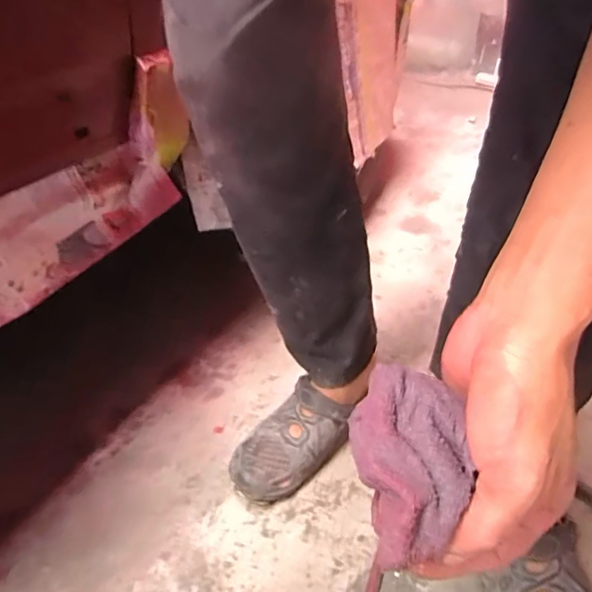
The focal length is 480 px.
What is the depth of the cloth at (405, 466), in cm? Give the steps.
Opposite edges: (394, 363), (427, 562)
Actual size ≈ 9.6 cm
Apparent size = √((427 − 394)² + (562 − 363)²) = 202 px
Distance from the camera = focal length × actual size ÷ apparent size = 480 × 9.6 ÷ 202 = 22.8 cm
